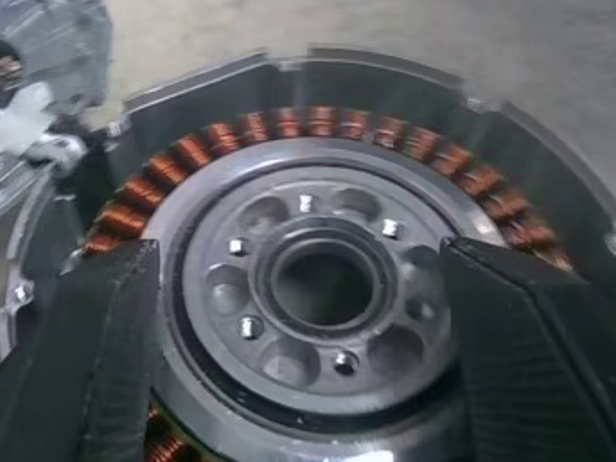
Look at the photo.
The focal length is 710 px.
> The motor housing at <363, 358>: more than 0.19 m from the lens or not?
No.
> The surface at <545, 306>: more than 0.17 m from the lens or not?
No.
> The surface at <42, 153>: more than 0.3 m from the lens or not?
No.
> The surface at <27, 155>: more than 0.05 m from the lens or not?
Yes.
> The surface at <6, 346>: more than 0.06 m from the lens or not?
Yes.
